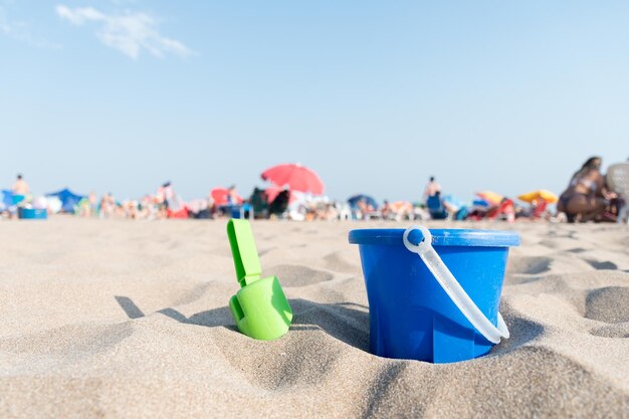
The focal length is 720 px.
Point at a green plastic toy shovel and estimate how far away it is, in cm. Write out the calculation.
Pixel: (255, 290)
Opposite edges: (234, 219), (270, 340)
Apparent size = sqrt((270 - 234)^2 + (340 - 219)^2) = 126 px
Actual size ≈ 14.2 cm
Depth = focal length * actual size / apparent size = 720 * 14.2 / 126 = 81.1 cm
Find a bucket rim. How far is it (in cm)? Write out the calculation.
Pixel: (437, 236)
Opposite edges: (349, 234), (519, 238)
Apparent size = sqrt((519 - 349)^2 + (238 - 234)^2) = 170 px
Actual size ≈ 17.3 cm
Depth = focal length * actual size / apparent size = 720 * 17.3 / 170 = 73.3 cm
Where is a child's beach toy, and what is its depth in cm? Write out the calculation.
Pixel: (434, 290)
Opposite edges: (366, 282), (498, 298)
Apparent size = sqrt((498 - 366)^2 + (298 - 282)^2) = 133 px
Actual size ≈ 13.7 cm
Depth = focal length * actual size / apparent size = 720 * 13.7 / 133 = 74.2 cm
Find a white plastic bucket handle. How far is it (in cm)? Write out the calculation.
Pixel: (454, 286)
Opposite edges: (406, 229), (499, 341)
Apparent size = sqrt((499 - 406)^2 + (341 - 229)^2) = 146 px
Actual size ≈ 14.6 cm
Depth = focal length * actual size / apparent size = 720 * 14.6 / 146 = 72.0 cm
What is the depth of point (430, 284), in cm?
72.7
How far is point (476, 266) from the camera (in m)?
0.734
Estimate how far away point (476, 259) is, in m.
0.731
